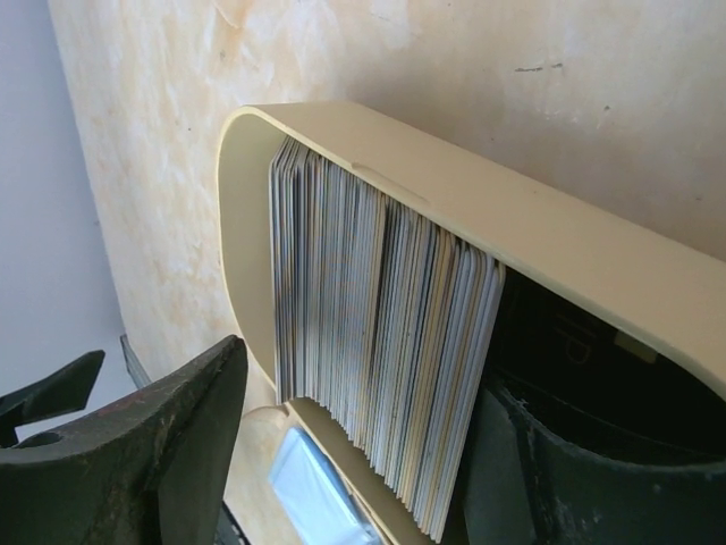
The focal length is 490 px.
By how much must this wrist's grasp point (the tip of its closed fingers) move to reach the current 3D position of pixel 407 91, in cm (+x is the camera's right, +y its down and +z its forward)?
(2.0, -7.7, 0.3)

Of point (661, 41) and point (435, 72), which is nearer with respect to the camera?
point (661, 41)

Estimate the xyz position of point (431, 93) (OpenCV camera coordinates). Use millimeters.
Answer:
(20, -52, 144)

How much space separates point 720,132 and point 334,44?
127 millimetres

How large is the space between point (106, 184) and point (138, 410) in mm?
622

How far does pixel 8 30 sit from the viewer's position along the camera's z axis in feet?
2.108

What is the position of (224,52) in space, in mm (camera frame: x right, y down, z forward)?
(-71, -112, 248)

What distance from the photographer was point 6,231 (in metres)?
0.712

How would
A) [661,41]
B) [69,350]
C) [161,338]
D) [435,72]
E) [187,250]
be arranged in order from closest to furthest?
1. [661,41]
2. [435,72]
3. [187,250]
4. [161,338]
5. [69,350]

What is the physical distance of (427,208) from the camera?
3.80 inches

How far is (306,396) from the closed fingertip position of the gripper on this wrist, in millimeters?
36

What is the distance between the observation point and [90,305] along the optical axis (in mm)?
818

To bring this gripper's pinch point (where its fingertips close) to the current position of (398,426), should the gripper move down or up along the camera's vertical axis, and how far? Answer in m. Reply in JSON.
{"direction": "down", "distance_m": 0.020}

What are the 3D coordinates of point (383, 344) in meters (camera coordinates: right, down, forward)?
(0.005, 0.019, 0.129)

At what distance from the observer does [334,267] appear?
0.137 meters

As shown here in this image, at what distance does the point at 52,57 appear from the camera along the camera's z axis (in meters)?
0.679

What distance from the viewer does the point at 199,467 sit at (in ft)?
0.324

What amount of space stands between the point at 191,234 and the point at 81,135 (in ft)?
1.400

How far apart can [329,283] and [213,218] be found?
206mm

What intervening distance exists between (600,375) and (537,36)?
79 millimetres

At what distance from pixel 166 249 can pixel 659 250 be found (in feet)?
1.394

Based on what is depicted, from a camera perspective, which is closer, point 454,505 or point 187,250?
point 454,505

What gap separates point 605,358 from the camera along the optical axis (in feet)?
0.356

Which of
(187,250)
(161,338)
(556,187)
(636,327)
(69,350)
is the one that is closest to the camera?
(636,327)

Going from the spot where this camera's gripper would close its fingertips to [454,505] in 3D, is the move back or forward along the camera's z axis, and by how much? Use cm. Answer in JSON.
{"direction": "back", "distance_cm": 2.0}

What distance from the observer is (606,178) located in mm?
110

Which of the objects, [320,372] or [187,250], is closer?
[320,372]
